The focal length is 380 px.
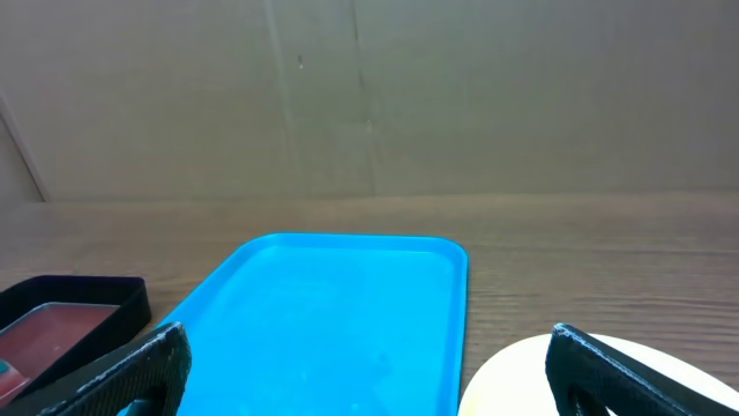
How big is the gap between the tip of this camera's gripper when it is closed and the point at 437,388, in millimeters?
223

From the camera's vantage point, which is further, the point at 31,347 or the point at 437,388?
the point at 31,347

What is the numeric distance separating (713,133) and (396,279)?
461 mm

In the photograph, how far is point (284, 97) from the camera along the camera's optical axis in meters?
0.623

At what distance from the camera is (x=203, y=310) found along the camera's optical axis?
16.27 inches

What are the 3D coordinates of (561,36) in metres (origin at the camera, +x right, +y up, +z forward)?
(0.256, 0.223, 0.486)

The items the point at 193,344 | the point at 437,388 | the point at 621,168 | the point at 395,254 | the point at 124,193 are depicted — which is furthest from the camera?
the point at 124,193

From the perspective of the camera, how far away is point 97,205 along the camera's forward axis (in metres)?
0.811

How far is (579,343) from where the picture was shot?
81 millimetres

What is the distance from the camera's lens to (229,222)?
0.632 metres

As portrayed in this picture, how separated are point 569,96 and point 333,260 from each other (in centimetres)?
39.1

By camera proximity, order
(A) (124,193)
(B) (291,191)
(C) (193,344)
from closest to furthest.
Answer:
(C) (193,344)
(B) (291,191)
(A) (124,193)

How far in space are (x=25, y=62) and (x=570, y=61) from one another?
98.4 centimetres

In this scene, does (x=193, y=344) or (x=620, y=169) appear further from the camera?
(x=620, y=169)

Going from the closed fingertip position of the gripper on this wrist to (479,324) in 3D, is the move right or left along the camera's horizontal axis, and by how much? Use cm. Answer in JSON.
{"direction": "right", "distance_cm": 10.4}

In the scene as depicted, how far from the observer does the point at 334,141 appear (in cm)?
63.2

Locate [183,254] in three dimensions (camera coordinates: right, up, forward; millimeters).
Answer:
(-268, -70, 545)

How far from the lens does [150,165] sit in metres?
0.760

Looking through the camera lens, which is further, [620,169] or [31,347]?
[620,169]

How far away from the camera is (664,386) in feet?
0.204

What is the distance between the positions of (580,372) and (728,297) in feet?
1.229

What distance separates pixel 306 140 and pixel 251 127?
0.106m

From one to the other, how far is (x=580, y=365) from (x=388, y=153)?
54.8 cm

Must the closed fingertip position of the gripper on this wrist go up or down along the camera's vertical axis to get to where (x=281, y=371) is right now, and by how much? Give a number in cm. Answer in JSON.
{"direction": "down", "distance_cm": 10.7}

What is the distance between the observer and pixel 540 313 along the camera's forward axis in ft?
1.126

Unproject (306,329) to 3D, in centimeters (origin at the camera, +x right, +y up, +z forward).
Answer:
(-5.8, -11.9, 36.2)

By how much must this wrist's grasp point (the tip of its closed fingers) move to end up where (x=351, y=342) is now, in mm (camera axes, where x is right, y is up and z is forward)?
(-13, -88, 244)
